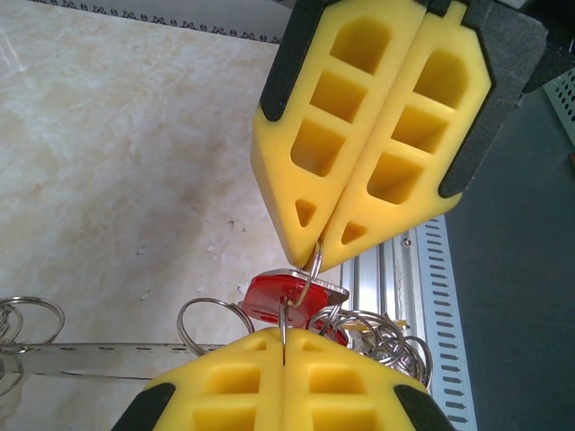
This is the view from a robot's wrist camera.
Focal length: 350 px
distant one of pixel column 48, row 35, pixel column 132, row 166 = pixel column 48, row 35
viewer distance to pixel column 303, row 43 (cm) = 7.4
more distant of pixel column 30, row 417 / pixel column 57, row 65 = pixel column 57, row 65
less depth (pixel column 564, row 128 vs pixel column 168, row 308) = pixel column 168, row 308
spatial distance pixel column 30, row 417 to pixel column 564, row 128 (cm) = 78.3
